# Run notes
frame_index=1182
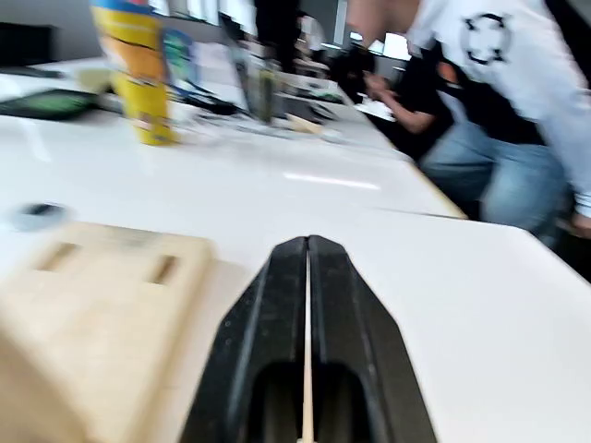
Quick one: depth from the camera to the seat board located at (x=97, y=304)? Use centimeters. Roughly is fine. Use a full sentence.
The photo places the seat board located at (x=97, y=304) at a depth of 20 cm.
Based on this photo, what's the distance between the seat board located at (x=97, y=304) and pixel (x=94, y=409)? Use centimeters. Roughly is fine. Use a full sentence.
The distance of the seat board located at (x=97, y=304) from pixel (x=94, y=409) is about 7 cm.
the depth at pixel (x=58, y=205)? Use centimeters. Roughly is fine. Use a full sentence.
The distance between the lens and pixel (x=58, y=205) is 33 cm.
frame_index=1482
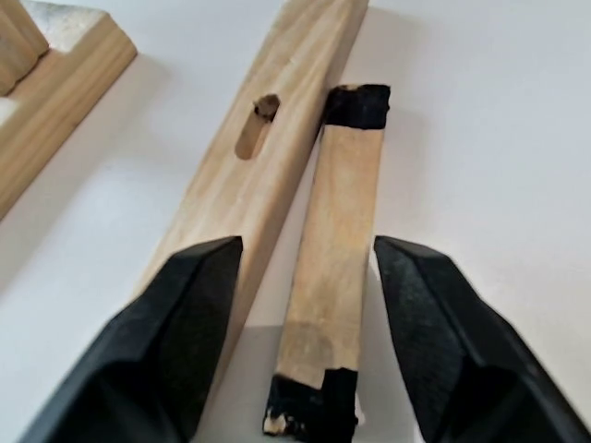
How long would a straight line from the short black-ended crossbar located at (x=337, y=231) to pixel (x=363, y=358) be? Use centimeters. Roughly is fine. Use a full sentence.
Going straight from the short black-ended crossbar located at (x=337, y=231) to pixel (x=363, y=358) covers 4 cm.
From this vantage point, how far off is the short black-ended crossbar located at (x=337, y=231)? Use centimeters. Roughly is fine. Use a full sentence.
Seen from the camera, the short black-ended crossbar located at (x=337, y=231) lies at a depth of 10 cm.
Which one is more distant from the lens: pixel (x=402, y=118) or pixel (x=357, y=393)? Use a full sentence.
As for pixel (x=402, y=118) and pixel (x=357, y=393), the farther away is pixel (x=402, y=118).
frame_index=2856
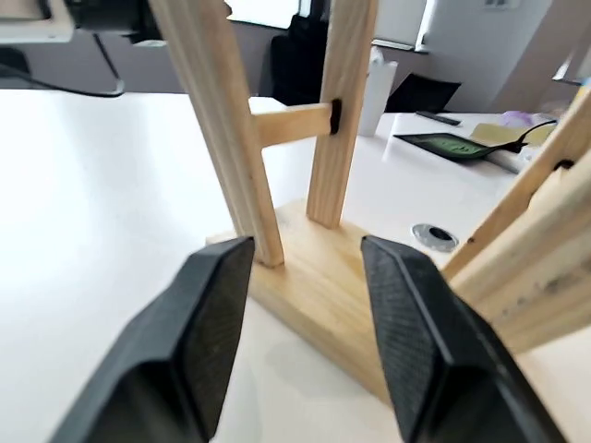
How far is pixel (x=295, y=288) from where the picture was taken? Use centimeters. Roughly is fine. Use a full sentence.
The distance from the camera to pixel (x=295, y=288) comes out to 20 cm.
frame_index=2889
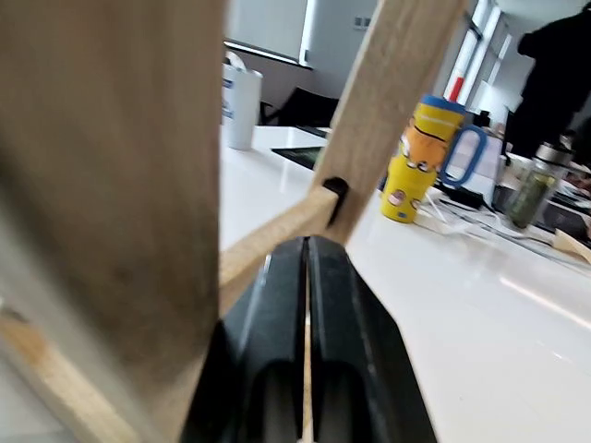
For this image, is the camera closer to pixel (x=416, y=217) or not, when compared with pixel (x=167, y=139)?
no
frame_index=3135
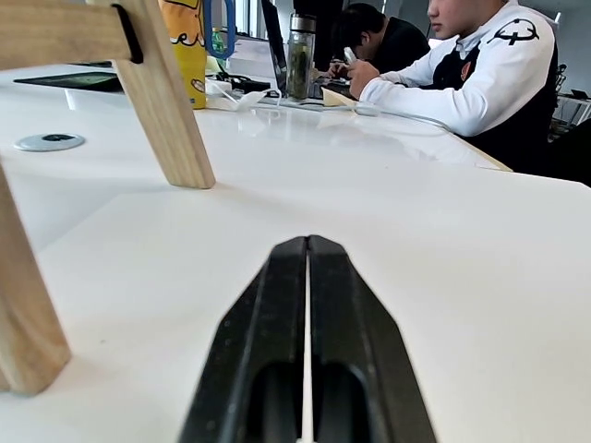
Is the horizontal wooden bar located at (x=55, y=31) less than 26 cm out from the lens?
yes
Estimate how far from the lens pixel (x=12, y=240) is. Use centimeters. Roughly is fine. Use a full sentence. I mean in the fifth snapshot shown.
Looking through the camera, pixel (x=12, y=240) is about 8 cm away.
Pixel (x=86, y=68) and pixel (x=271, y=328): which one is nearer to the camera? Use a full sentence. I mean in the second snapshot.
The nearer to the camera, of pixel (x=86, y=68) and pixel (x=271, y=328), is pixel (x=271, y=328).
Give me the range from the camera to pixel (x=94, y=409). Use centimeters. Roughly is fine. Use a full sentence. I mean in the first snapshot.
The distance from the camera to pixel (x=94, y=409) is 15 cm.
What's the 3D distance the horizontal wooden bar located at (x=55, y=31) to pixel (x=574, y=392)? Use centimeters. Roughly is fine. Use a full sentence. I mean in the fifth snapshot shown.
The 3D distance between the horizontal wooden bar located at (x=55, y=31) and pixel (x=574, y=392) comes to 26 cm.
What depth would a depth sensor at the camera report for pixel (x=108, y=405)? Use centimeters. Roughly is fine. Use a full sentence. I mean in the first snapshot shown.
Seen from the camera, pixel (x=108, y=405) lies at a depth of 15 cm.
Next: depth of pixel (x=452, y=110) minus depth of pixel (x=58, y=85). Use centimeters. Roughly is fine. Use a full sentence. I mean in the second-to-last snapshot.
Along the optical axis, pixel (x=452, y=110) is offset behind pixel (x=58, y=85) by 38 cm.
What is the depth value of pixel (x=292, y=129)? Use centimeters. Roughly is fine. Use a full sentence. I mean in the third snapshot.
The z-distance from the camera to pixel (x=292, y=129) is 18 cm.
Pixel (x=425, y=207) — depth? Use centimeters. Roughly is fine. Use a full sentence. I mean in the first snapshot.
The distance from the camera to pixel (x=425, y=207) comes out to 46 cm.
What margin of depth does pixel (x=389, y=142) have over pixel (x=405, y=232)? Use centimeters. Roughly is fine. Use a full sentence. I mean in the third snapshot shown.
The depth of pixel (x=389, y=142) exceeds that of pixel (x=405, y=232) by 33 cm.
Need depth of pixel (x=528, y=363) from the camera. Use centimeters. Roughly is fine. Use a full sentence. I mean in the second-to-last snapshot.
The distance between the lens and pixel (x=528, y=363) is 27 cm.
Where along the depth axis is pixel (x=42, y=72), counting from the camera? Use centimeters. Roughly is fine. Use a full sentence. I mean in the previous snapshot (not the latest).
The scene depth at pixel (x=42, y=72) is 4 cm.
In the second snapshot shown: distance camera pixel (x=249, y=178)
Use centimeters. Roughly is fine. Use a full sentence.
Pixel (x=249, y=178) lies at roughly 11 cm from the camera.
